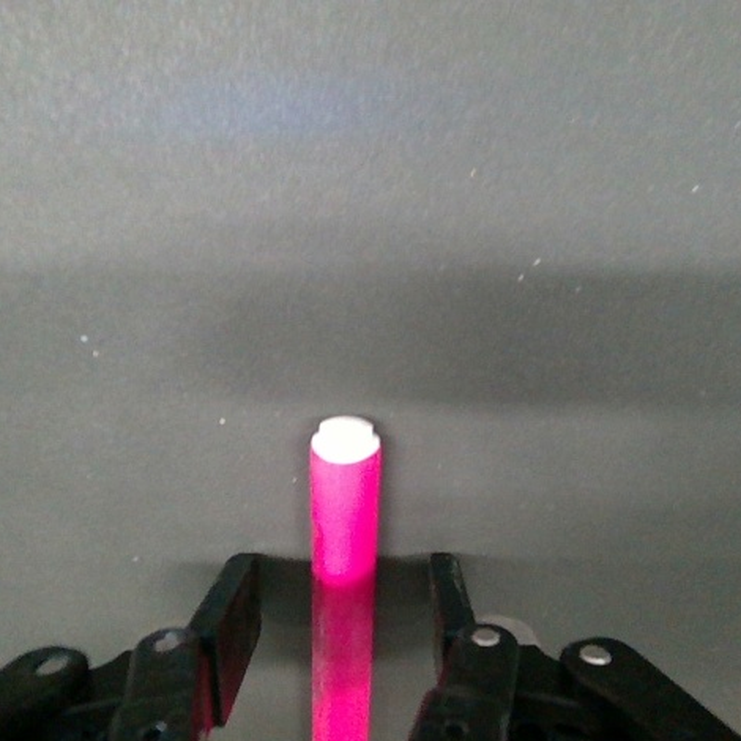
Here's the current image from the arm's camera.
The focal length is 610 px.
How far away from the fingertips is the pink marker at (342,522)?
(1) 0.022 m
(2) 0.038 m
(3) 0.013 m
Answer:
2
